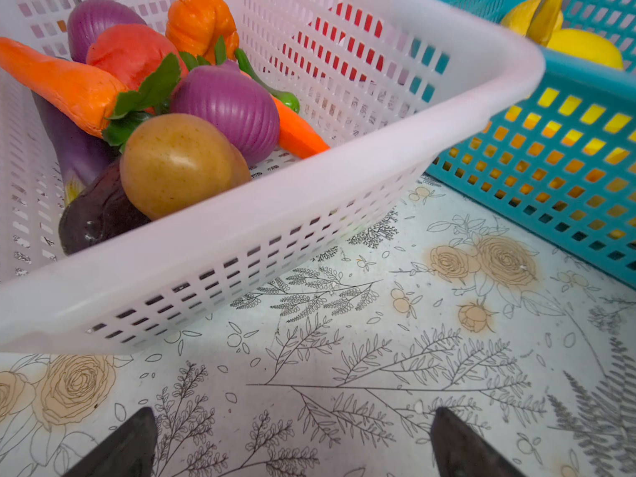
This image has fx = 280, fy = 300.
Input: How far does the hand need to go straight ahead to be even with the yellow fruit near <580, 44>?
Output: Approx. 230 mm.
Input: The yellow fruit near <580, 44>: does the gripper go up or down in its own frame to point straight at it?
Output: Up.
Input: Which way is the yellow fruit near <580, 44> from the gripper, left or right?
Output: Right.
